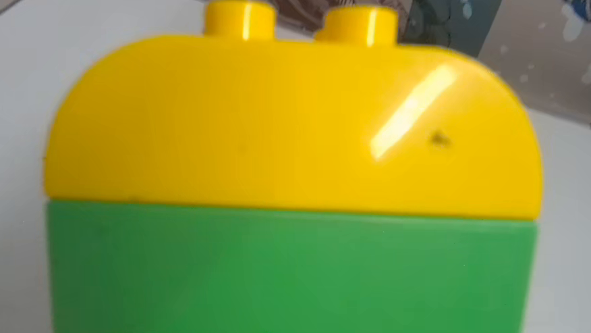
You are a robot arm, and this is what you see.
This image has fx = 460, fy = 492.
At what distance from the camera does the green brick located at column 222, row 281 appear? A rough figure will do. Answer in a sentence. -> It's 64 millimeters away.
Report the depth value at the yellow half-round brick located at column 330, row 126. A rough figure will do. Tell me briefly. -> About 61 millimeters from the camera.
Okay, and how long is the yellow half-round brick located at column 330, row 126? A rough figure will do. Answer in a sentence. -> I'd put the yellow half-round brick located at column 330, row 126 at 62 millimeters.
